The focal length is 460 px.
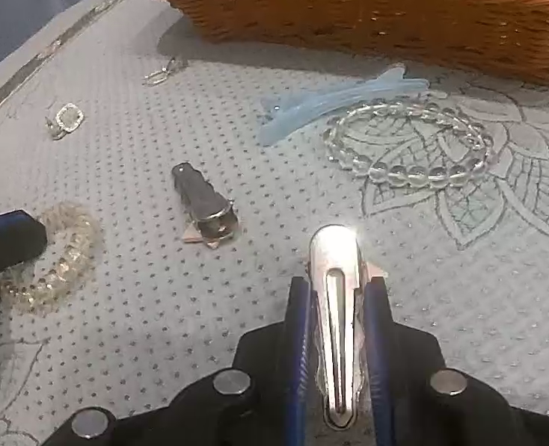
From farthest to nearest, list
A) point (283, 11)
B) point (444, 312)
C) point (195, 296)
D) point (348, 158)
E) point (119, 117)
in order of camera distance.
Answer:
point (119, 117)
point (283, 11)
point (348, 158)
point (195, 296)
point (444, 312)

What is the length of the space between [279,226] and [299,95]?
0.254 feet

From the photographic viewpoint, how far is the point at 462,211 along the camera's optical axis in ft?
0.508

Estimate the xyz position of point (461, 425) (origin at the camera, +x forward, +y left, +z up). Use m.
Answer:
(0.067, -0.030, -0.035)

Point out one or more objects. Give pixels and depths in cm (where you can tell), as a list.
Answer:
- light blue hair clip (334, 106): 20.1 cm
- brown wicker basket (402, 13): 18.6 cm
- silver metal hair clip (334, 289): 12.7 cm
- clear bead bracelet (409, 143)
- dark metal clip (203, 199): 18.5 cm

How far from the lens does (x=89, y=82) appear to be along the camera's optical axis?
0.949 feet

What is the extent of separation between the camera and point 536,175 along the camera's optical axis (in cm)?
15.6

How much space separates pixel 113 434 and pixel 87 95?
0.840 feet

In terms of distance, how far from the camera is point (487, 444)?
0.061m

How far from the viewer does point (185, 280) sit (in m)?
0.165

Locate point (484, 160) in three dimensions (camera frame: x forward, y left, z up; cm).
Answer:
(16.7, -8.2, 2.4)

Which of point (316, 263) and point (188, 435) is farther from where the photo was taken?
point (316, 263)

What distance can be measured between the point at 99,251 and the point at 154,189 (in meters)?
0.037

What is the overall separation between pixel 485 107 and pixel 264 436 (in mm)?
172

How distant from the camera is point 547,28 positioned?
0.149 metres

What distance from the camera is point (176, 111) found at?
23.6 centimetres

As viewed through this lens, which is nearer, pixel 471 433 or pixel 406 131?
pixel 471 433

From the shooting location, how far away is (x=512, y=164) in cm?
16.2
